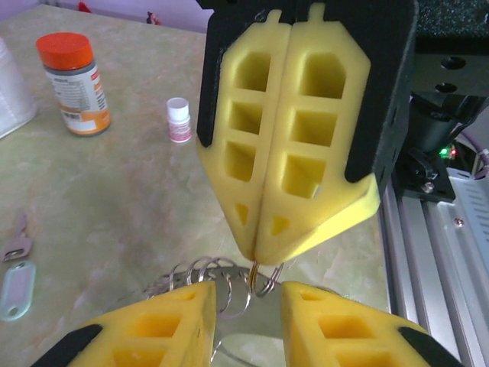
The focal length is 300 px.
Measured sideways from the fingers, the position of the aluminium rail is 211 mm to the right.
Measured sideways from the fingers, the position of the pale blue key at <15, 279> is 193 mm to the left.
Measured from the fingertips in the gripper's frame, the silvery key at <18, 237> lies 212 mm to the left, 105 mm down and 142 mm forward.
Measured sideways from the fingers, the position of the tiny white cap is 86 mm to the left.
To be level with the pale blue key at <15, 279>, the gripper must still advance 104 mm.
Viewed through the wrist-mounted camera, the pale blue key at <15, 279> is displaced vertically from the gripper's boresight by 118 mm down.
